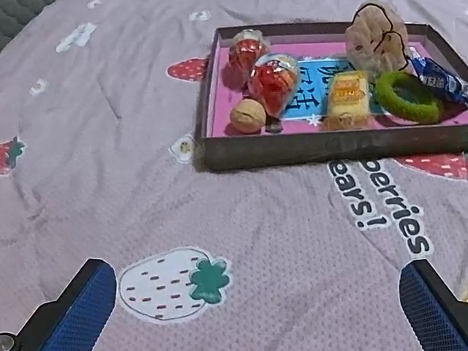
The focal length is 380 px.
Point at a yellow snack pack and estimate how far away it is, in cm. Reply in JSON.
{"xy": [350, 98], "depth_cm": 35.2}
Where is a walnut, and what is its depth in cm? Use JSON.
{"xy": [249, 112], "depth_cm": 35.8}
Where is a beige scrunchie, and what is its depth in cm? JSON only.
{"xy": [375, 37], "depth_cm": 42.7}
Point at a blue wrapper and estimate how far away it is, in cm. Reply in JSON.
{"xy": [440, 83], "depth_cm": 36.4}
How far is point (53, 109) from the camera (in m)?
0.412
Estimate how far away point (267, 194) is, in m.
0.316
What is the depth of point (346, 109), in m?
0.344
